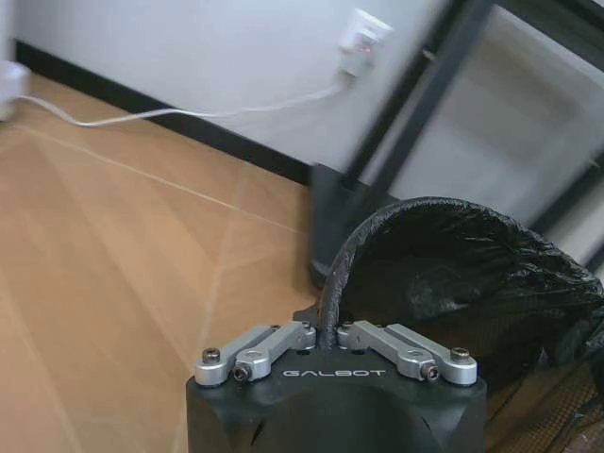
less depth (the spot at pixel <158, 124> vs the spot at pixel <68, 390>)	spot at pixel <68, 390>
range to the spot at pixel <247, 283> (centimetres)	64.6
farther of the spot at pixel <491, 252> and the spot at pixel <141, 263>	spot at pixel <141, 263>
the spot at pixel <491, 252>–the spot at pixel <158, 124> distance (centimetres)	86.7
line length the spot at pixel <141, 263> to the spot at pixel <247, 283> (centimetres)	17.5
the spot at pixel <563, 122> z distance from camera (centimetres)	94.2
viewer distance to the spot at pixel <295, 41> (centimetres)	82.5
